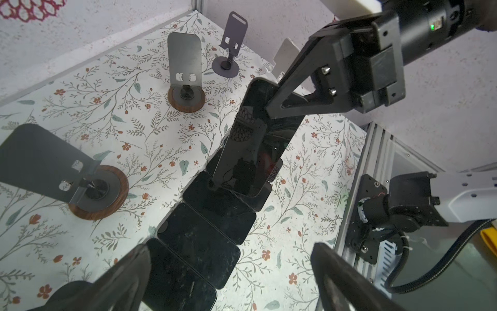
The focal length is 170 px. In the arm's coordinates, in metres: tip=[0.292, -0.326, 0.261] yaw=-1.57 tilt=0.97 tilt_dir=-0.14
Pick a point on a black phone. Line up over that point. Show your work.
Black phone: pixel (255, 150)
Where the gripper would land: (204, 253)
Offset right in the picture ≈ 0.046 m
Offset up in the picture ≈ 0.107 m
Picture right, in the arm's axes = (cos(yaw), sin(yaw)) = (cos(-1.57), sin(-1.57)) = (0.001, -1.000)
Picture up, in the arm's axes = (-sin(yaw), cos(yaw)) = (1.000, 0.001)
Move = offset right × picture right + offset up × picture up = 0.046 × (0.001, -1.000) + 0.107 × (1.000, 0.001) = (0.107, -0.046) m
Target = tip + move = (0.292, -0.326) + (0.107, -0.046) = (0.399, -0.372) m
Length of the move = √(0.107² + (-0.046)²) = 0.116 m
Lined up to begin with (within 0.02 m)? 0.116 ≥ 0.02, so no
